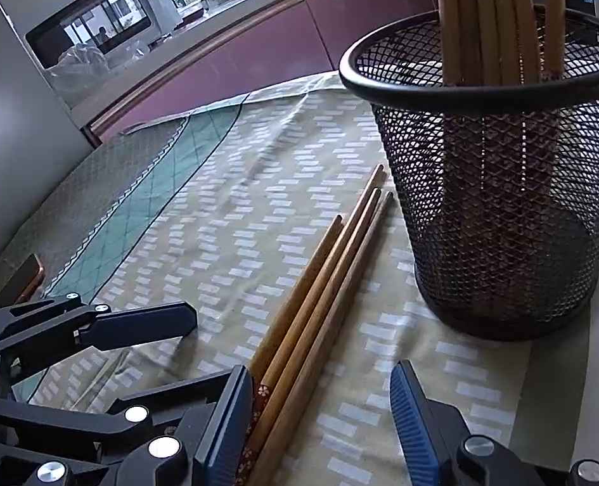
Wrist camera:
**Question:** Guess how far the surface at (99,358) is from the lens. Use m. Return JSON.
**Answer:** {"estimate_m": 0.21}

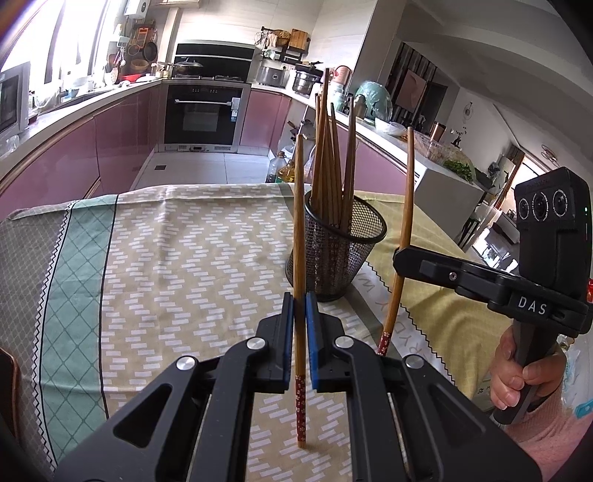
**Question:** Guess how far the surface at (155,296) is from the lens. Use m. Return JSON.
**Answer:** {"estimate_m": 0.19}

